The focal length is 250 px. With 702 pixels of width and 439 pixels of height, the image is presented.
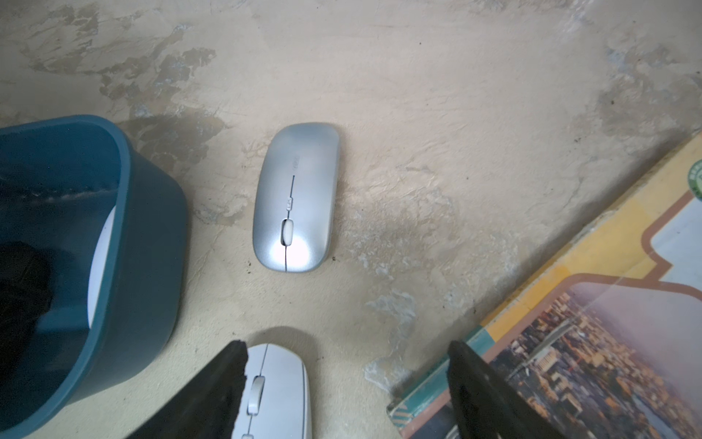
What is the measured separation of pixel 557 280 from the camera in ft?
0.481

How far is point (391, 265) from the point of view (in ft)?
0.566

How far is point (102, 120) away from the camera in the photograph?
0.152 metres

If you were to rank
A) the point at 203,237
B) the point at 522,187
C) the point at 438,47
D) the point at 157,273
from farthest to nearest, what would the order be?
1. the point at 438,47
2. the point at 203,237
3. the point at 522,187
4. the point at 157,273

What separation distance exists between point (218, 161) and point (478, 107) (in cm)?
22.2

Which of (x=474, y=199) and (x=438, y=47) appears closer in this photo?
(x=474, y=199)

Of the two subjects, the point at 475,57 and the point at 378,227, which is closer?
the point at 378,227

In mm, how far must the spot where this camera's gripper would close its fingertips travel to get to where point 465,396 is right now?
42

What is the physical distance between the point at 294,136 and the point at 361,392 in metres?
0.170

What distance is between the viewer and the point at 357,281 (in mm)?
173

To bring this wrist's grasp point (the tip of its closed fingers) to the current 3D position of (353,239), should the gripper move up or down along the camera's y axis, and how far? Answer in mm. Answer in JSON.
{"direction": "up", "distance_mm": 36}

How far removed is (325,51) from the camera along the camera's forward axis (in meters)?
0.235

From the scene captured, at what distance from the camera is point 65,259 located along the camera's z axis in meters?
0.202

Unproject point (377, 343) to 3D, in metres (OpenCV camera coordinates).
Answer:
(0.020, 0.076, 0.160)

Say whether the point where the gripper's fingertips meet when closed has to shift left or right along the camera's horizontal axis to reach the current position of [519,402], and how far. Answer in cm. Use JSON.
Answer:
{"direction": "right", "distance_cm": 4.5}

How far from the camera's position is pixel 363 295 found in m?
0.169

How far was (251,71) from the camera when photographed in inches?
9.43

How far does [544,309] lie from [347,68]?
0.227 metres

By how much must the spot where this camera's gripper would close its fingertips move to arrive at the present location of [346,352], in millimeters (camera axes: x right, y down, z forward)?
(-1, 31, 65)

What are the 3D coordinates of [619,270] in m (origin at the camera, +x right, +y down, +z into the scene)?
(0.159, 0.029, 0.144)

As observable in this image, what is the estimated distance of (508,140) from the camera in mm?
187

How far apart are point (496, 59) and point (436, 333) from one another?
0.213 metres

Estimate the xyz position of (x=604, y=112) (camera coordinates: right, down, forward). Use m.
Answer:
(0.193, -0.074, 0.184)

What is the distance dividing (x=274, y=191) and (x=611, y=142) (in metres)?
0.244

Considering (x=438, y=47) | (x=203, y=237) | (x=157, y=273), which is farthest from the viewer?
(x=438, y=47)

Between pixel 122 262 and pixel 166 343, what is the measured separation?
7.9 cm
